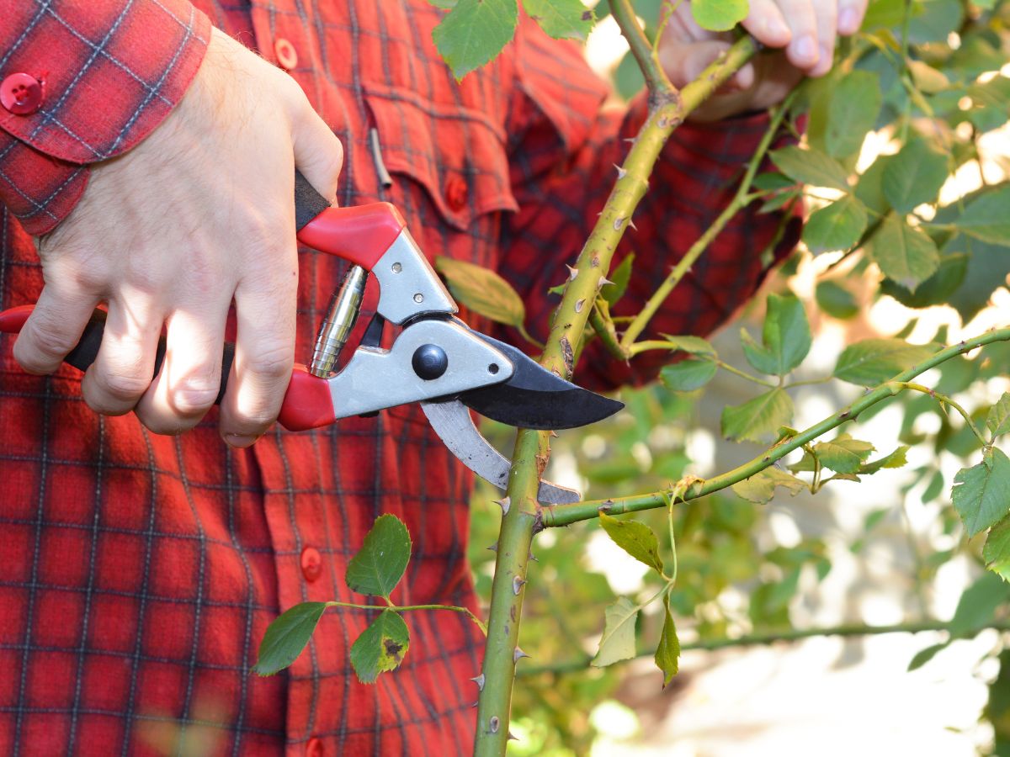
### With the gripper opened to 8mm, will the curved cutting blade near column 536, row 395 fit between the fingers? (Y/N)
N.

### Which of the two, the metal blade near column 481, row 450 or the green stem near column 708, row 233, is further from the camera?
The green stem.

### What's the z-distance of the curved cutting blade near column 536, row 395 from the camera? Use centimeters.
About 48.6cm.

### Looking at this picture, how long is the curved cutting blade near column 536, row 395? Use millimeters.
About 48mm.

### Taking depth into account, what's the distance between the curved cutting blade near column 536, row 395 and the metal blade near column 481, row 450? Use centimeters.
About 2.7cm.

